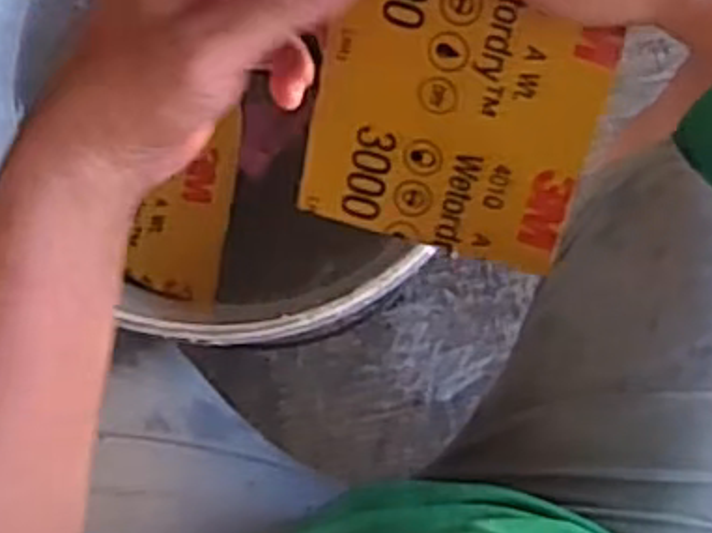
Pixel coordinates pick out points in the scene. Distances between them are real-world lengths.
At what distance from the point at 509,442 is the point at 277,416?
0.303 m

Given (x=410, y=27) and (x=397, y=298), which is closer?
(x=410, y=27)

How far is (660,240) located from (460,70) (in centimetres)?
20.8

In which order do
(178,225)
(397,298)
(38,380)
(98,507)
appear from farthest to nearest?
(397,298), (178,225), (98,507), (38,380)

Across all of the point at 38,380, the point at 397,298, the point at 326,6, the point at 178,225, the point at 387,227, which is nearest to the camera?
the point at 326,6

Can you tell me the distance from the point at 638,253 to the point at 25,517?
337mm

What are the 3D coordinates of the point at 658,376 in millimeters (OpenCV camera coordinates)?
(163, 60, 548)

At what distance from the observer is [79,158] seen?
1.290 feet

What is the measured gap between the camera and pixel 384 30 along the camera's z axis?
1.350 ft

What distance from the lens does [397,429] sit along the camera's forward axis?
86.2 centimetres

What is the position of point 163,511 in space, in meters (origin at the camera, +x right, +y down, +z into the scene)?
(-0.099, 0.128, 0.568)

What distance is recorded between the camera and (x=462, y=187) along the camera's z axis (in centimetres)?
43.7

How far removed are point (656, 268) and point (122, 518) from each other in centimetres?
31.0

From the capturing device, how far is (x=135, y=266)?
661 millimetres

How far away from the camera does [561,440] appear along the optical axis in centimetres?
57.1

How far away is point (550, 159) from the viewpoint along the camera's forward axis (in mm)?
422

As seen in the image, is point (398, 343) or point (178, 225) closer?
point (178, 225)

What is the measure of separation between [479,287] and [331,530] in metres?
0.375

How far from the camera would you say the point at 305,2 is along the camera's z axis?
365 millimetres

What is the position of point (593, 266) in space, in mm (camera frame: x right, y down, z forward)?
(135, 0, 585)

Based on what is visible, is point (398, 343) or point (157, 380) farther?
point (398, 343)

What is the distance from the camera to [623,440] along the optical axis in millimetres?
552

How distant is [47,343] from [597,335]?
29.9cm
